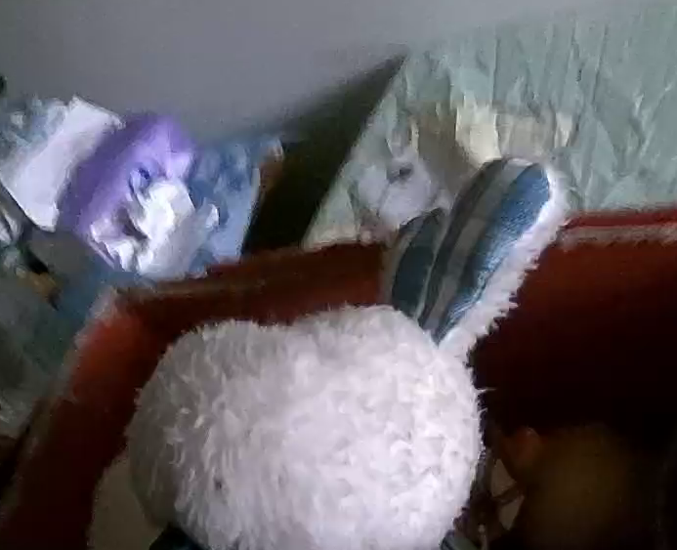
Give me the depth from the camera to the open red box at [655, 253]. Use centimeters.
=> roughly 17.8 centimeters
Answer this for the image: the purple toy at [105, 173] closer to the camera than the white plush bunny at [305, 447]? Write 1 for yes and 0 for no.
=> 0
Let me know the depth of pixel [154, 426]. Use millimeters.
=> roughly 114 millimeters
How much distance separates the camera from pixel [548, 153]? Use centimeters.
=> roughly 41.2 centimeters
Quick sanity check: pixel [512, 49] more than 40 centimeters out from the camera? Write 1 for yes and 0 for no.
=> 1
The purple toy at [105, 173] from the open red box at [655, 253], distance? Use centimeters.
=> roughly 49.4 centimeters
